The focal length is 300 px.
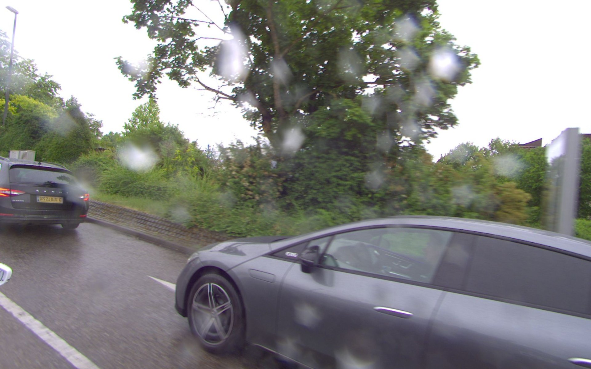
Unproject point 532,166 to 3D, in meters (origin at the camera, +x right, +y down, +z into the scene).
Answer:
(29.45, -3.20, 37.88)

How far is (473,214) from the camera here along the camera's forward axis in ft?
19.5

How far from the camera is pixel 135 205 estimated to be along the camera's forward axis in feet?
30.5

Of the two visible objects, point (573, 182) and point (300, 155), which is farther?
point (300, 155)

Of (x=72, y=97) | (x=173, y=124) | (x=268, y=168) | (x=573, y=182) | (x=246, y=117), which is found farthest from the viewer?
(x=72, y=97)

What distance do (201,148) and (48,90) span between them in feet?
111

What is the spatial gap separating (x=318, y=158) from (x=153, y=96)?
627 centimetres

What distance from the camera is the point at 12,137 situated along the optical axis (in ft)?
60.4

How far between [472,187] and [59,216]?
8341 mm

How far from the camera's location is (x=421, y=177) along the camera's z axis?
6.33 m

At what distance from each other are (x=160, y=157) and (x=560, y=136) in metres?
16.3

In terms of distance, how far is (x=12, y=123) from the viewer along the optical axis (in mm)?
19259

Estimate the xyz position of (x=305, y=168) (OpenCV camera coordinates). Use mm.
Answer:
(214, -556, 7388)

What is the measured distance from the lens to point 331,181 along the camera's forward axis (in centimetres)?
684

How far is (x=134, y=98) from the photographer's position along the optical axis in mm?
9904

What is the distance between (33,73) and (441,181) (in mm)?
52030

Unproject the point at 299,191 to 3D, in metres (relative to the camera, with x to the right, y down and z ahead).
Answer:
(0.08, -0.03, 8.04)

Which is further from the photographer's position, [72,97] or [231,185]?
[72,97]

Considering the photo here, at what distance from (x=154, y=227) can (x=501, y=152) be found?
65.1 metres

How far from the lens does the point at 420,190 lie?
257 inches

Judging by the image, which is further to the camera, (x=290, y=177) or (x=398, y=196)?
(x=290, y=177)

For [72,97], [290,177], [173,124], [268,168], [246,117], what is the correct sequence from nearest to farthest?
1. [268,168]
2. [290,177]
3. [246,117]
4. [173,124]
5. [72,97]

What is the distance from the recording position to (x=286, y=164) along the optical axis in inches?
313
